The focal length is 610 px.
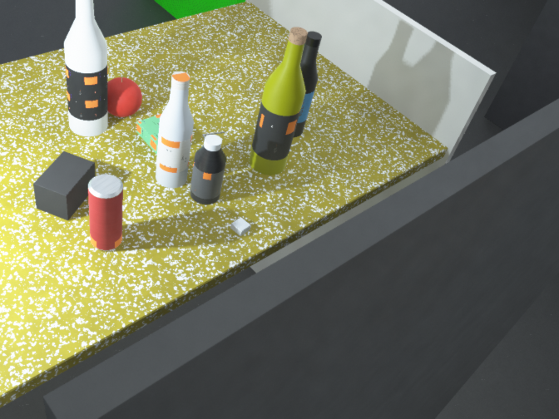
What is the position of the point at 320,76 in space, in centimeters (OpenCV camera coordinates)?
(10.1, -32.7, 151.5)

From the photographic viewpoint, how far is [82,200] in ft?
3.534

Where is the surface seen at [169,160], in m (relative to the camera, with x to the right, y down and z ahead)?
(-0.200, -0.088, 1.101)

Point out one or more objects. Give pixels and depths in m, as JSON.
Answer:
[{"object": "block", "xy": [240, 226], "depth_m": 1.098}, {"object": "bottle", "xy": [175, 135], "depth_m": 1.058}, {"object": "can", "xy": [106, 211], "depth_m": 0.946}]

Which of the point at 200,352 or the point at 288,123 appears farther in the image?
the point at 288,123

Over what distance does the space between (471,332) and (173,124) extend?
588mm

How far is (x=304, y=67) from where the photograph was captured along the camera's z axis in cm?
121.6

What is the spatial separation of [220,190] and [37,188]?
320mm

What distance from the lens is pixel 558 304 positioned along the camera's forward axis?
2.449 metres

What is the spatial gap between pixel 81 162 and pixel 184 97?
220 mm

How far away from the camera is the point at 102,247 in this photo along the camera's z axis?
1.006 meters

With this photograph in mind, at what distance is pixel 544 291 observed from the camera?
97.79 inches

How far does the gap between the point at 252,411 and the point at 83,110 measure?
910 millimetres

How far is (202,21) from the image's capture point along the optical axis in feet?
5.227

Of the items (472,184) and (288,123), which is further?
(288,123)

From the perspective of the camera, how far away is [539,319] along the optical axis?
7.791 feet

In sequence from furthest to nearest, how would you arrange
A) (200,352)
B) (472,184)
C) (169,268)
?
(169,268) > (472,184) > (200,352)

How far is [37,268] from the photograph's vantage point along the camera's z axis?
0.966 m
